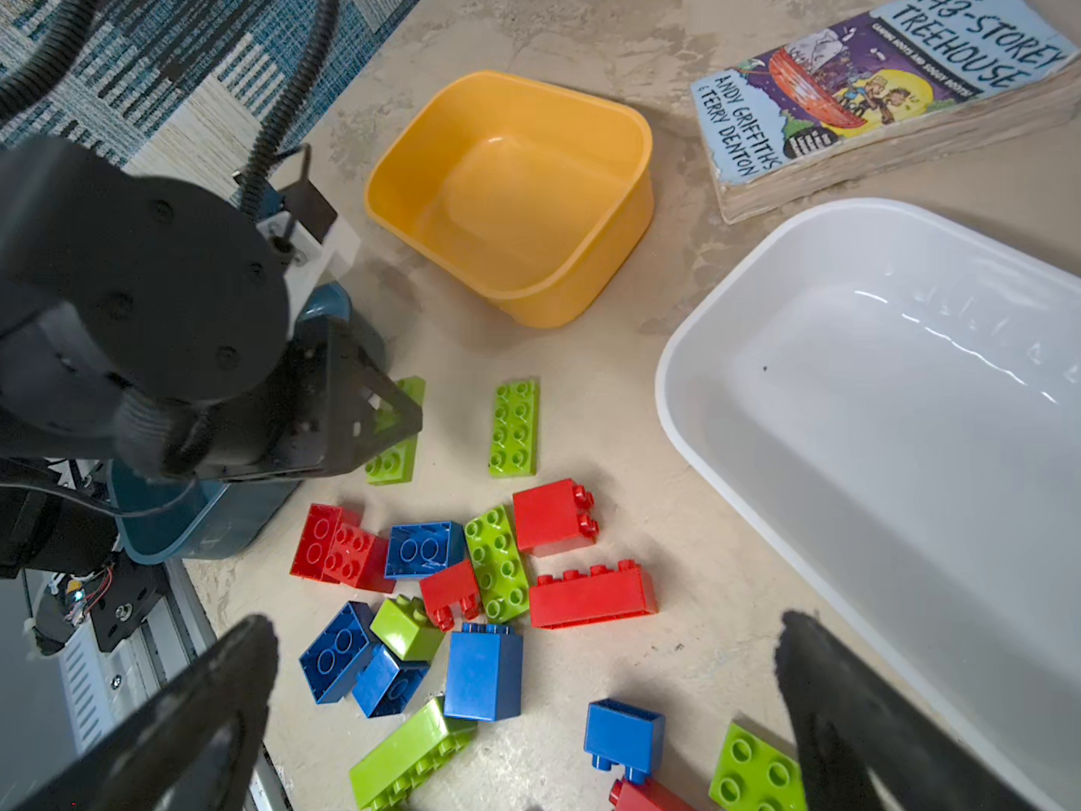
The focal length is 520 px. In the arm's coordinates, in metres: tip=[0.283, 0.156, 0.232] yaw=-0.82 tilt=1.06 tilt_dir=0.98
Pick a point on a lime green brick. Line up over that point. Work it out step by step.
Lime green brick: pixel (497, 563)
Going straight down, the gripper lands at: (690, 685)
Error right in the image ≈ -0.109 m
Error up in the image ≈ 0.062 m
Image right, in the arm's axes = (cos(yaw), sin(yaw)) = (cos(-0.82), sin(-0.82)) = (0.682, -0.731)
Image up, in the arm's axes = (-sin(yaw), cos(yaw)) = (0.731, 0.682)
Move = error right × image right + error up × image up = -0.109 × (0.682, -0.731) + 0.062 × (0.731, 0.682) = (-0.029, 0.122) m
Target = tip + move = (0.283, 0.156) + (-0.029, 0.122) = (0.254, 0.278) m
Distance to move = √((-0.029)² + 0.122²) = 0.125 m
Lined up before the move (within 0.02 m)? 0.125 ≥ 0.02, so no
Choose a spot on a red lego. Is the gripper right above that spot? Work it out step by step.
Red lego: pixel (609, 595)
Going straight down, the gripper lands at: (690, 685)
Error right in the image ≈ -0.033 m
Error up in the image ≈ 0.038 m
Image right, in the arm's axes = (cos(yaw), sin(yaw)) = (cos(-0.82), sin(-0.82)) = (0.682, -0.731)
Image up, in the arm's axes = (-sin(yaw), cos(yaw)) = (0.731, 0.682)
Move = error right × image right + error up × image up = -0.033 × (0.682, -0.731) + 0.038 × (0.731, 0.682) = (0.005, 0.050) m
Target = tip + move = (0.283, 0.156) + (0.005, 0.050) = (0.288, 0.206) m
Distance to move = √(0.005² + 0.050²) = 0.050 m
Lined up (within 0.02 m)? 0.050 ≥ 0.02, so no
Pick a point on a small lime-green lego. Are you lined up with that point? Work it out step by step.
Small lime-green lego: pixel (517, 397)
Going straight down, the gripper lands at: (690, 685)
Error right in the image ≈ -0.097 m
Error up in the image ≈ 0.171 m
Image right, in the arm's axes = (cos(yaw), sin(yaw)) = (cos(-0.82), sin(-0.82)) = (0.682, -0.731)
Image up, in the arm's axes = (-sin(yaw), cos(yaw)) = (0.731, 0.682)
Move = error right × image right + error up × image up = -0.097 × (0.682, -0.731) + 0.171 × (0.731, 0.682) = (0.059, 0.188) m
Target = tip + move = (0.283, 0.156) + (0.059, 0.188) = (0.342, 0.344) m
Distance to move = √(0.059² + 0.188²) = 0.197 m
Lined up (within 0.02 m)? 0.197 ≥ 0.02, so no
